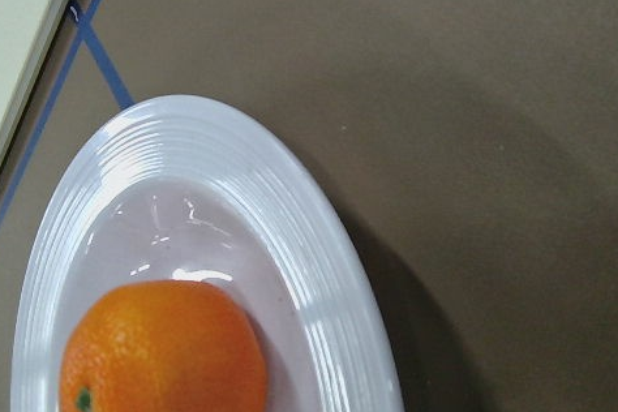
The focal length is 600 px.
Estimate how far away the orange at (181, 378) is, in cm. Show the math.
True size ≈ 6.2 cm
Edges: (60, 378), (265, 378)
Apparent size = 265 - 60 = 205 px
Depth = focal length × true size / apparent size = 600 × 6.2 / 205 = 18.1 cm
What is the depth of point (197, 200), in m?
0.201
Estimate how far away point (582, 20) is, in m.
0.149
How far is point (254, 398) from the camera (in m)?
0.181
